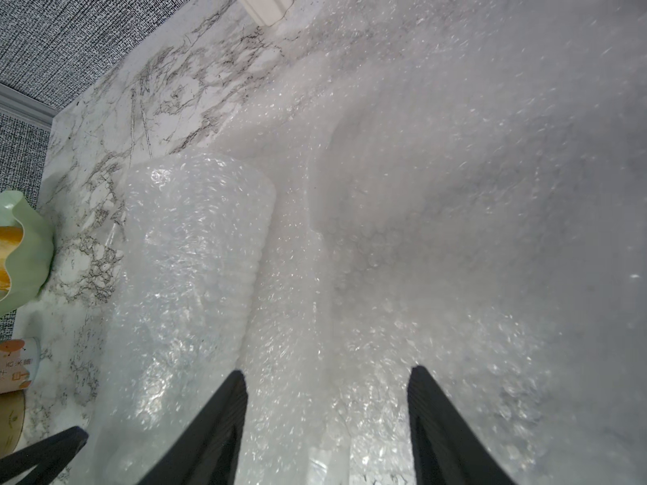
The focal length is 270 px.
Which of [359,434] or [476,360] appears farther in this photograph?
[359,434]

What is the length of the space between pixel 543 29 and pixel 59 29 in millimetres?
700

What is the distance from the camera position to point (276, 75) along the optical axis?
29.7cm

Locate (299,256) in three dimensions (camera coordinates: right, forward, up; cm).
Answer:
(-2.2, 23.8, -1.1)

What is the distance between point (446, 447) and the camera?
0.213ft

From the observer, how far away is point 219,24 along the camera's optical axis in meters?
0.372

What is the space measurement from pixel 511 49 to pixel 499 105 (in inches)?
1.58

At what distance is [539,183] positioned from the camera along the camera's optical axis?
6.61 inches

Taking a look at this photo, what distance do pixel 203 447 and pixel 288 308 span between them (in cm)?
16.9

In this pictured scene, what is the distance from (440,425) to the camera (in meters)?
0.071

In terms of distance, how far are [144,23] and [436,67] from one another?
510 mm

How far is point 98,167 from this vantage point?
46.5cm

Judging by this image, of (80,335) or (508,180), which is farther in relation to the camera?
(80,335)

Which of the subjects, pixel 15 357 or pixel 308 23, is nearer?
pixel 308 23

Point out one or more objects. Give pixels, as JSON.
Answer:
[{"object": "thick cylinder-shaped roll", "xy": [191, 273]}]

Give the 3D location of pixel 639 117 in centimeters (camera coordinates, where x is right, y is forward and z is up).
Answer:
(17.4, 15.3, 6.4)

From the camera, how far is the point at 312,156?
0.252 meters

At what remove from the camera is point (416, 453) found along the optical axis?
73mm
